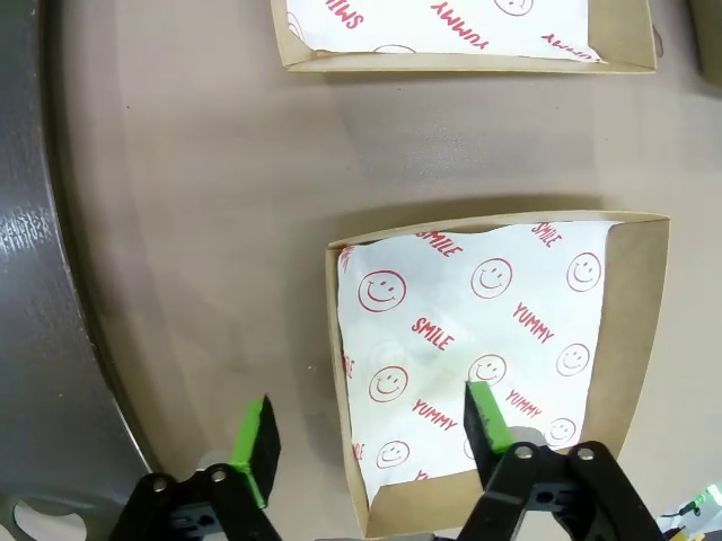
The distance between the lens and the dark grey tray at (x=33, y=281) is 14.5 cm.
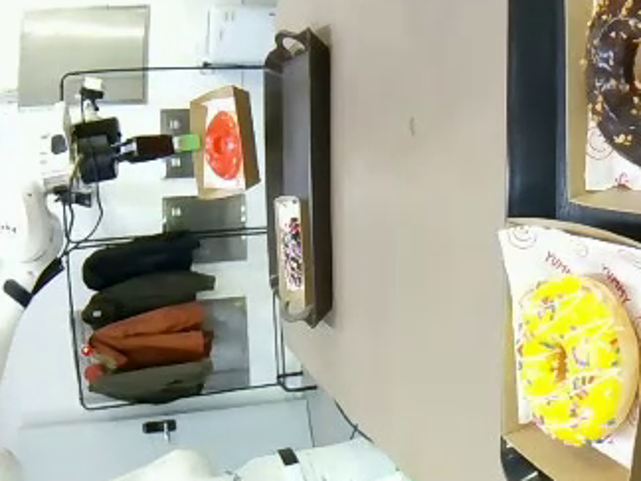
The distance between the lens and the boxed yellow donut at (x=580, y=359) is 35.1 cm.
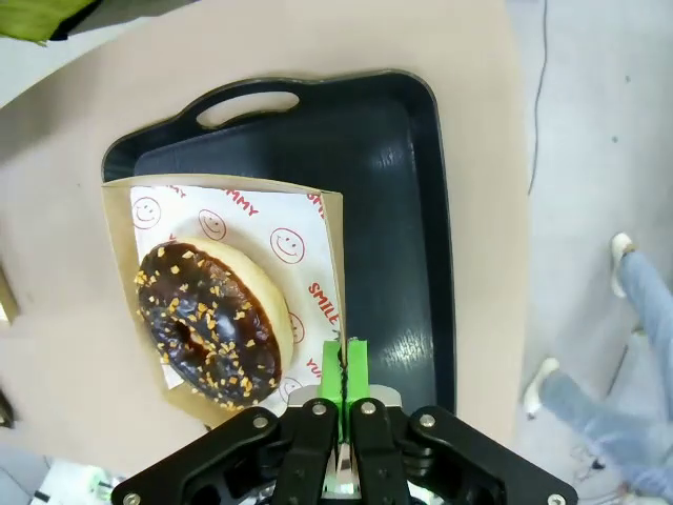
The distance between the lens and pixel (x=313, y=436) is 9.3 cm.
